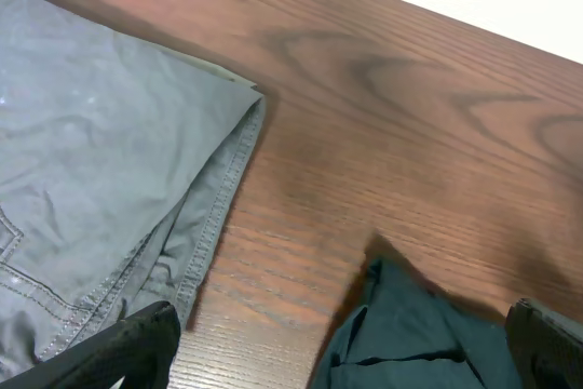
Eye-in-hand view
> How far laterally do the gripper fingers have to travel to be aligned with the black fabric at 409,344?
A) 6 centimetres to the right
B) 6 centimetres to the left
A
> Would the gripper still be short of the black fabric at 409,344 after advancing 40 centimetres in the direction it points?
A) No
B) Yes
A
